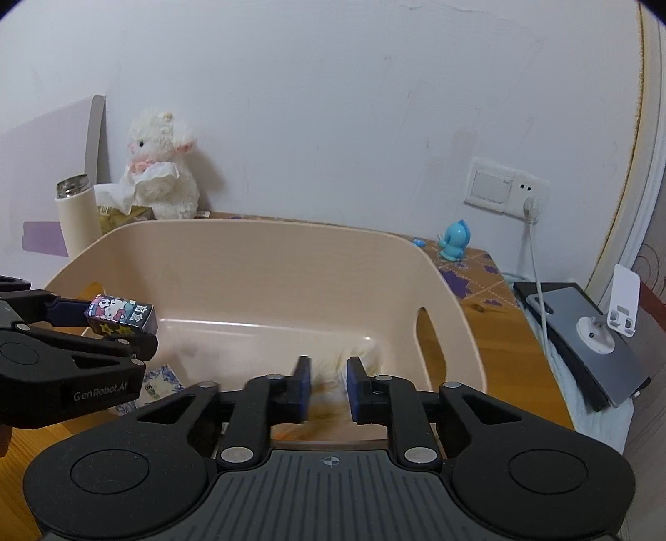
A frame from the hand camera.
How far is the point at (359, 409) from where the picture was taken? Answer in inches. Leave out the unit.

4

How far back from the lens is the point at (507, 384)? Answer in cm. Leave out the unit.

28

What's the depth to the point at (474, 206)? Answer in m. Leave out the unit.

0.54

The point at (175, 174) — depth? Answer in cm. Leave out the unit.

47

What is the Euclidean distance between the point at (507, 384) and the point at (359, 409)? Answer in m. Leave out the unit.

0.27

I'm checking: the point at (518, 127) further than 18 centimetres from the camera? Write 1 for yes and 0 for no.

1

